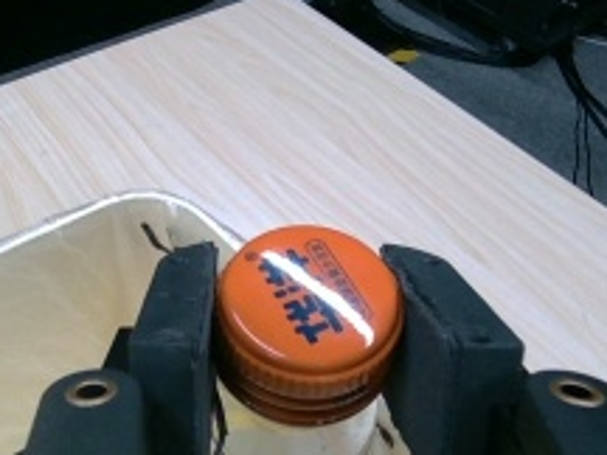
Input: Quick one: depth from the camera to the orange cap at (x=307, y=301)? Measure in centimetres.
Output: 8.8 centimetres.
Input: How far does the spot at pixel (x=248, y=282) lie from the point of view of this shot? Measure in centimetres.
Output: Roughly 8.9 centimetres.
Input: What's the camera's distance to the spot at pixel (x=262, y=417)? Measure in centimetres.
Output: 8.7 centimetres.
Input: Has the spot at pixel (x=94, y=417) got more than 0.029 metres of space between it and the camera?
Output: Yep
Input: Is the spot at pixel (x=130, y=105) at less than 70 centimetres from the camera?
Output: Yep
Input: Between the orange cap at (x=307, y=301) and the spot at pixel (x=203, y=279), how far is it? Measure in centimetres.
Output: Somewhere around 1.6 centimetres.
